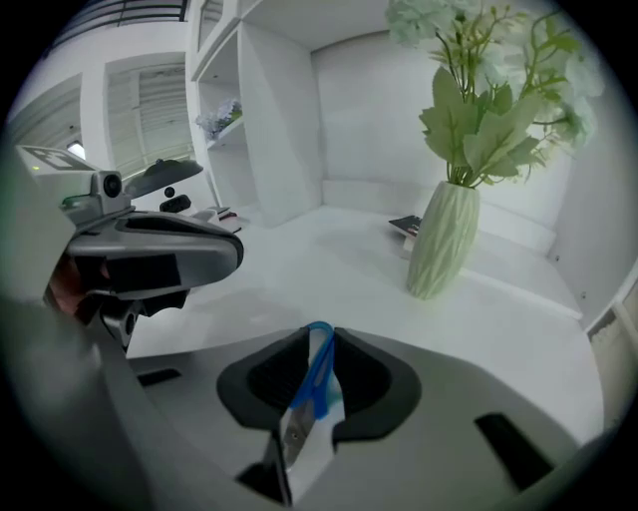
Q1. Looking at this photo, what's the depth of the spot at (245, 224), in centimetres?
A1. approx. 39.0 centimetres

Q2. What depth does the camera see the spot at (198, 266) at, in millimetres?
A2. approx. 69 millimetres

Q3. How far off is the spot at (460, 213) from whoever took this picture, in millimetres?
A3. approx. 92 millimetres

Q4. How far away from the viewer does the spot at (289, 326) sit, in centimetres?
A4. approx. 14.3 centimetres

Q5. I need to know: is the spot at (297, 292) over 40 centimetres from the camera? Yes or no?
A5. no

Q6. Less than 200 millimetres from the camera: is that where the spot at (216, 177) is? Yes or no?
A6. no

